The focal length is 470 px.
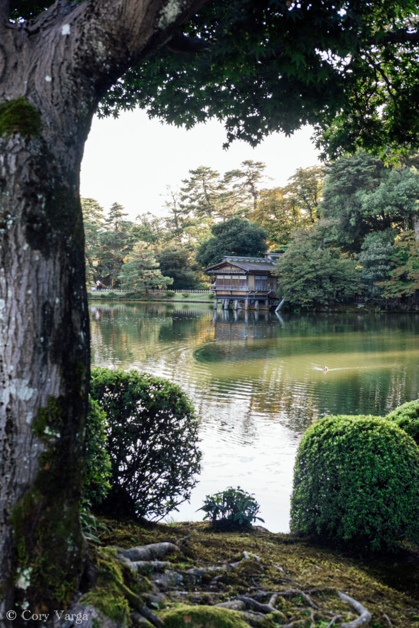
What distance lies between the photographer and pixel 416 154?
108 feet

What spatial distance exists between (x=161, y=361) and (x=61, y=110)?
12.3m

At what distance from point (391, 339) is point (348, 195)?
64.0 ft

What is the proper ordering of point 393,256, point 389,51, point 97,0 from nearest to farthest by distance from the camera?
1. point 97,0
2. point 389,51
3. point 393,256

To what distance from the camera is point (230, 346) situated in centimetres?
1773

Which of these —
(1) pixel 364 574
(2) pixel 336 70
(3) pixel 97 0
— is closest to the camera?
(3) pixel 97 0

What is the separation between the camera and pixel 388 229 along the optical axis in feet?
114

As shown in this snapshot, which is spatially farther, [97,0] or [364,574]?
[364,574]

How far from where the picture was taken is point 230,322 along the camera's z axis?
28078 millimetres

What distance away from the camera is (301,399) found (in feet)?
33.2

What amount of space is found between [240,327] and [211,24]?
20478mm

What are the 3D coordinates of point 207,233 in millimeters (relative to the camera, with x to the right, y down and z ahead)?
(-197, -8581, 49906)

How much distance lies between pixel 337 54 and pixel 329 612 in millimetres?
3757

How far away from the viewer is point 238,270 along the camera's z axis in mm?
38344

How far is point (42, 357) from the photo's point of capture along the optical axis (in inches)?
79.2

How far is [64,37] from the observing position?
226 cm

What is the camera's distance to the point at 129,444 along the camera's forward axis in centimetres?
354

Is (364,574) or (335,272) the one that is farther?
(335,272)

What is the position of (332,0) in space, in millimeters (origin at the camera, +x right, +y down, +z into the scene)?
(826, -2113, 3135)

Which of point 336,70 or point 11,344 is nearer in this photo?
point 11,344

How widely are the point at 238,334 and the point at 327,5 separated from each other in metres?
18.7

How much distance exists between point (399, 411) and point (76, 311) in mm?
3651

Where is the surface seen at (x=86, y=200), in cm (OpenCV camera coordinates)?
(-1399, -1291, 5309)
